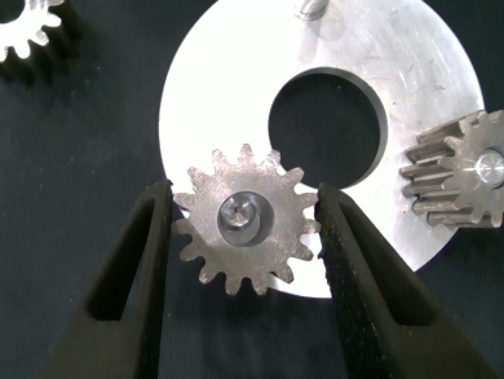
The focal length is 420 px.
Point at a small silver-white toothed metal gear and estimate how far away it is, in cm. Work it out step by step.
Position in the image: (473, 176)
Opposite edges: (474, 113), (474, 225)
Span in pixels = 225 - 113 = 112 px
Real span ≈ 4.2 cm
Distance = focal length × real span / span in pixels = 420 × 4.2 / 112 = 15.8 cm
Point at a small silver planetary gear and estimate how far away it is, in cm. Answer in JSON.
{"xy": [17, 16], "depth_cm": 15.6}
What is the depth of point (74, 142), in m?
0.171
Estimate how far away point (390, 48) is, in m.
0.174
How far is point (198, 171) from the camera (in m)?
0.114
